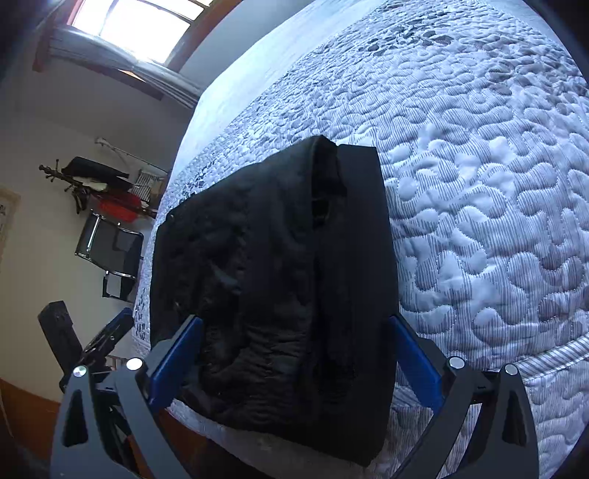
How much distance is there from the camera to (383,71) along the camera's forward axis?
0.689 feet

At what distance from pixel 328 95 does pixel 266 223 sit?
0.922 feet

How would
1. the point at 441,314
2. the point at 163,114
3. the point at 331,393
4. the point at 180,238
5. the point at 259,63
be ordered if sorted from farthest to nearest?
the point at 163,114, the point at 259,63, the point at 180,238, the point at 441,314, the point at 331,393

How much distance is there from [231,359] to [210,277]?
50mm

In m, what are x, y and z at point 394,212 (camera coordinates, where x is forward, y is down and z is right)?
(0.156, -0.029, 0.075)

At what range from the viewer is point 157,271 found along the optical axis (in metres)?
0.22

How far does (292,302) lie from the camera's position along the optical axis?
93 millimetres

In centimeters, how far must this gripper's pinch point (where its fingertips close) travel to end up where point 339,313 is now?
3.2

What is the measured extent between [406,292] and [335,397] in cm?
8.3

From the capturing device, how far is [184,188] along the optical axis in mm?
643

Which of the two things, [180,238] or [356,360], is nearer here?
[356,360]

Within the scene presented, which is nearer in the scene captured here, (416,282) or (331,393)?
(331,393)

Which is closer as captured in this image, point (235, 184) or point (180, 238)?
point (235, 184)

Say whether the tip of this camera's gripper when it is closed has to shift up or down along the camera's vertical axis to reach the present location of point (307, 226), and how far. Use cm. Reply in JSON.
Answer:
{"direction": "up", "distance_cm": 4.7}

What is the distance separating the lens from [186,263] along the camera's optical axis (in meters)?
0.16

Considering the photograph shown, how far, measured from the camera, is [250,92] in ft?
1.95

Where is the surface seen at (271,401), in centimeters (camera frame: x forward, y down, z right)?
(8.6, 6.7, -1.0)

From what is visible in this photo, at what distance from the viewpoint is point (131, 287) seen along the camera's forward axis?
157.9cm

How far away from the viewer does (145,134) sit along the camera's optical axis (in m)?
1.95

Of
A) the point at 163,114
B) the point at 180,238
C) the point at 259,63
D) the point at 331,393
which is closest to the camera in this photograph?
the point at 331,393

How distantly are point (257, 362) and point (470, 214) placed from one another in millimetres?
152

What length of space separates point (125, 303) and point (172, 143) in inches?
74.16

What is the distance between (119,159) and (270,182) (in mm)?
2965

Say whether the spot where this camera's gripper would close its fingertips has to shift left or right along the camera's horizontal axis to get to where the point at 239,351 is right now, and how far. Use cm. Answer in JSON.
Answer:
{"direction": "left", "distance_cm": 2.8}

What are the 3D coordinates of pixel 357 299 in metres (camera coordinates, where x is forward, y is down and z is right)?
(0.111, 0.025, 0.032)

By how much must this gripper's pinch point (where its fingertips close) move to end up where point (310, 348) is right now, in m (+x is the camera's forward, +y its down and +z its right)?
(-0.040, 0.004, 0.006)

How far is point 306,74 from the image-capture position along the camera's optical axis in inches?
14.37
